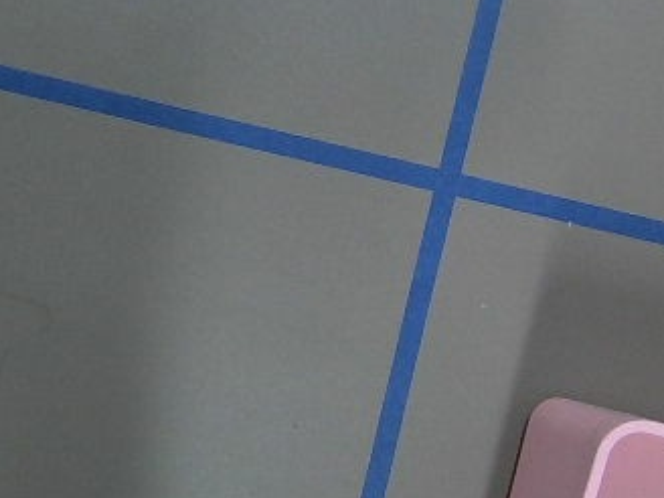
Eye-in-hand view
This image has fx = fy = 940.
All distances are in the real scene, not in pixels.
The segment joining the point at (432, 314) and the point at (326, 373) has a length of 5.2 centimeters.
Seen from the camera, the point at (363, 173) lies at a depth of 40.4 centimeters.
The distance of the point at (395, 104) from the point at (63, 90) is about 14.2 centimeters.
